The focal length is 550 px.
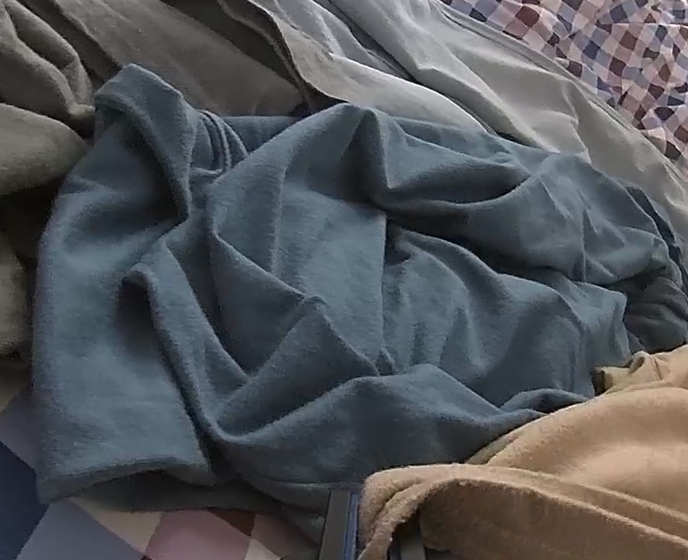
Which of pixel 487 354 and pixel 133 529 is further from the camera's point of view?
pixel 487 354

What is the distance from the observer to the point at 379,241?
0.230 m

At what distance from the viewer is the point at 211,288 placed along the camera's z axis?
15.6cm

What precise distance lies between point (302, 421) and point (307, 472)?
0.045ft

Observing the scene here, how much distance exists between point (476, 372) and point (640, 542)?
3.77 inches

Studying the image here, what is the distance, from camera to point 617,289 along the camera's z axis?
33.8 centimetres

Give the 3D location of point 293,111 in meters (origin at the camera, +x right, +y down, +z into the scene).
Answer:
(-0.024, -0.080, 0.251)

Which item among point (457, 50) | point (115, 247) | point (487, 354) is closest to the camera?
point (115, 247)

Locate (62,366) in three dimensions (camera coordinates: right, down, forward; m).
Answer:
(-0.061, 0.017, 0.107)

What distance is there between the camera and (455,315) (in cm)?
20.9

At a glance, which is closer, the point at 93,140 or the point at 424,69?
the point at 93,140

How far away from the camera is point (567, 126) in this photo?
0.510 m

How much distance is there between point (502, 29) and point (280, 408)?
0.572 metres

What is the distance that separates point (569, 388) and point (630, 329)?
0.145 metres

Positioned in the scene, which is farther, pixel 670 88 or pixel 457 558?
pixel 670 88

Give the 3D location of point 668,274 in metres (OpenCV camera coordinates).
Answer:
(0.226, -0.011, 0.338)

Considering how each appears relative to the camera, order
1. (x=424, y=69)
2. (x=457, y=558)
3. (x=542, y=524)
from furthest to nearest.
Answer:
1. (x=424, y=69)
2. (x=542, y=524)
3. (x=457, y=558)

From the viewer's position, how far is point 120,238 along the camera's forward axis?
0.145 m

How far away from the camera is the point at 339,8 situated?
427 mm

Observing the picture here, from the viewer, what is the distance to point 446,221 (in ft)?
0.848

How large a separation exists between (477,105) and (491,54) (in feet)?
0.390

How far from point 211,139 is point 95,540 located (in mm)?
138

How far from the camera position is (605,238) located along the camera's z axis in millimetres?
345
